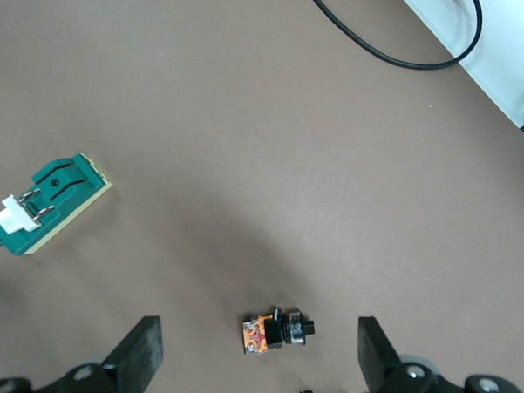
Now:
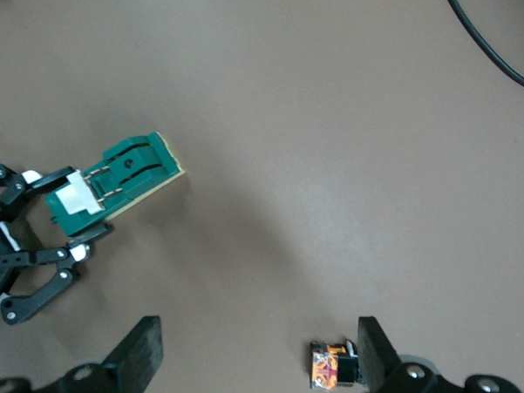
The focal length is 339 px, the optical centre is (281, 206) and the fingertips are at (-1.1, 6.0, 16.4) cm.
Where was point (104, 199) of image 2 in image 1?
[39, 217]
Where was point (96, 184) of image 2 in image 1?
[31, 205]
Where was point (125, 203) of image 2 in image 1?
[61, 218]
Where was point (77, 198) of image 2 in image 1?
[12, 218]
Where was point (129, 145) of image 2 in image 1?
[53, 167]
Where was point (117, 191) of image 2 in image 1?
[50, 208]
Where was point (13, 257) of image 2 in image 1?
out of view
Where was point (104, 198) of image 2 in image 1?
[38, 215]
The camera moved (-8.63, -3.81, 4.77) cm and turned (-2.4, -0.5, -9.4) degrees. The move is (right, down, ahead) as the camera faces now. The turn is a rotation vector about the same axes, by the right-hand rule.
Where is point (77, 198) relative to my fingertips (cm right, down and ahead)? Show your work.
Match in image 1: (12, 218)
Lens distortion: small
Without the rotation = (12, 218) rotated by (2.4, 0.5, 9.4) degrees = (19, 160)
Disparity in x = 19 - 77 = -58 px
Pixels from centre = 19 - 281 = -262 px
Depth = (focal length * move right - pixels from centre * move ahead) / disparity = (339 * (-8.63) - (-262) * 4.77) / (-58) = (-2925.57 - (-1249.74)) / (-58) = -1675.83 / (-58) = 28.9 cm
Right of the camera ≈ -17.6 cm
Down from the camera ≈ -0.8 cm
From the fingertips = (right, down, depth) - fingertips = (-17.6, -0.8, 28.9) - (-1.1, 6.0, 16.4) = (-16.5, -6.8, 12.5) cm
Would closing now pinch that exact spot? no
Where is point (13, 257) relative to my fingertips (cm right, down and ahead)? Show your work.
Match in image 1: out of view, so can't triangulate
Depth by eye ≈ 28.4 cm
Right of the camera ≈ -22.8 cm
Down from the camera ≈ 4.3 cm
From the fingertips = (right, down, depth) - fingertips = (-22.8, 4.3, 28.4) - (-1.1, 6.0, 16.4) = (-21.7, -1.7, 12.0) cm
Would closing now pinch that exact spot? no
